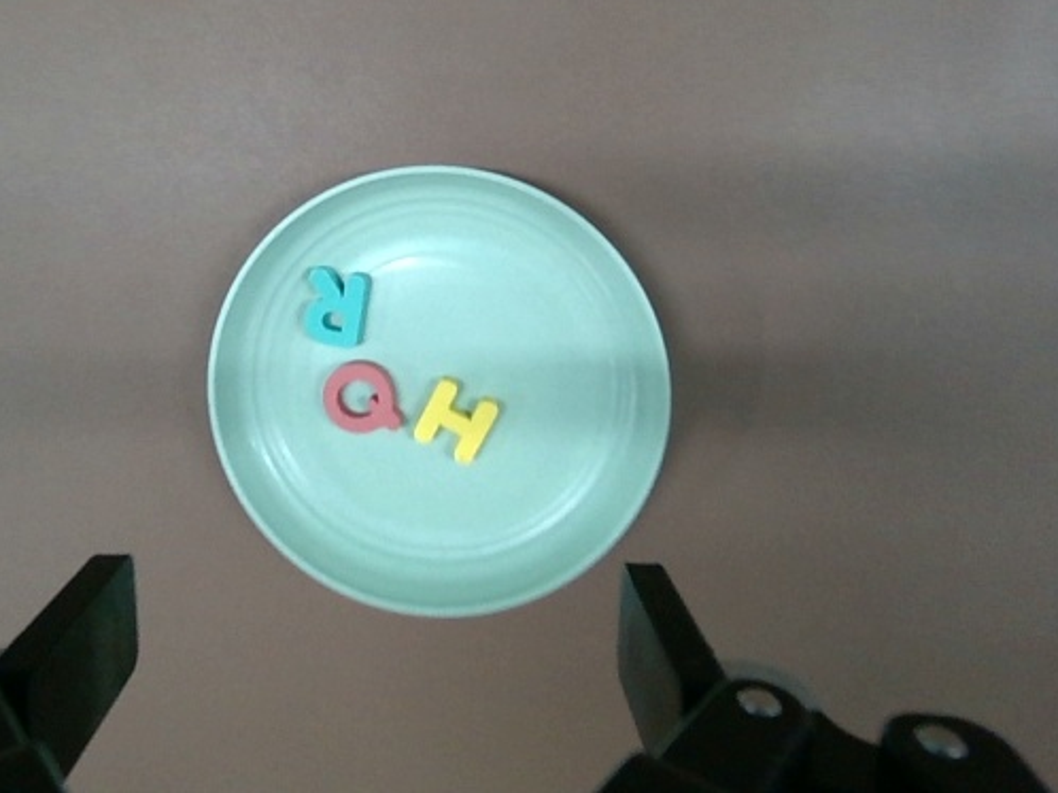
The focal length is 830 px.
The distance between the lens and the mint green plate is 364mm.
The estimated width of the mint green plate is 198mm.
